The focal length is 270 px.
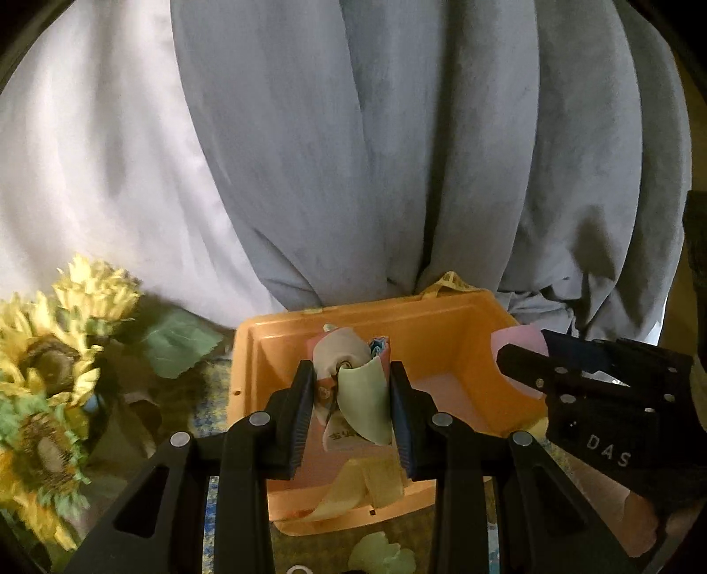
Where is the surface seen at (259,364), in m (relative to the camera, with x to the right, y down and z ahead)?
(-0.086, 0.062, 0.242)

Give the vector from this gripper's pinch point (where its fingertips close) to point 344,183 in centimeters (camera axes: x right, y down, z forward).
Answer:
(-0.4, -12.3, 6.3)

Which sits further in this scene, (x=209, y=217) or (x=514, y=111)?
(x=209, y=217)

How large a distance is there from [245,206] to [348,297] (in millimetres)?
139

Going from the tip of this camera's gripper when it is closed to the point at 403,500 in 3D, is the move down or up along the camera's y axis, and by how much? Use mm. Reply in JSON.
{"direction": "down", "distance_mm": 170}

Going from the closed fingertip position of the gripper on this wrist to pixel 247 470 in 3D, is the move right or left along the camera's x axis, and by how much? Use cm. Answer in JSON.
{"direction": "left", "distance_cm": 2.5}

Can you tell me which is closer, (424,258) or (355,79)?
(355,79)

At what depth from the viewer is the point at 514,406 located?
24.3cm

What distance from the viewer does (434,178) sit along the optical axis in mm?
241

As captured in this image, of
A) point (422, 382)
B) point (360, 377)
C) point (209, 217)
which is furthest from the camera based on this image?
point (422, 382)

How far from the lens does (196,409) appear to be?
0.950 feet

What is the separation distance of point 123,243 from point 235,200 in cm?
11.9

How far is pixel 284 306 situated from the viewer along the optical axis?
14.30 inches

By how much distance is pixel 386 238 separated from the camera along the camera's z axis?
25.5cm

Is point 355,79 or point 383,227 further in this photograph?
point 383,227

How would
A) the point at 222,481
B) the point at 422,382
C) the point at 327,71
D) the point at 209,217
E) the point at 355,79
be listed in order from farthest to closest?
the point at 422,382 > the point at 209,217 > the point at 355,79 > the point at 327,71 > the point at 222,481

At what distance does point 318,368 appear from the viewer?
0.11 m

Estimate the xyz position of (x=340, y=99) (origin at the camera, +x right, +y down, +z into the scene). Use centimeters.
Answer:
(-0.7, -13.9, 15.1)

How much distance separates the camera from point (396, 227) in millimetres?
251

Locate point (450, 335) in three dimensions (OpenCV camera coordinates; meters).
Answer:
(0.127, 0.046, 0.328)

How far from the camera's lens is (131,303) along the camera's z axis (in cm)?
16.5

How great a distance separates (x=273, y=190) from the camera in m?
0.20

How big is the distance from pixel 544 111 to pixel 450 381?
1.271 ft

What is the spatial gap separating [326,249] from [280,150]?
95 millimetres

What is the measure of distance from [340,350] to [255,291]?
0.24 m

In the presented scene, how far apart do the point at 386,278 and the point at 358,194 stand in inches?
4.21

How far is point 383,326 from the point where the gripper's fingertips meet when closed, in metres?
0.17
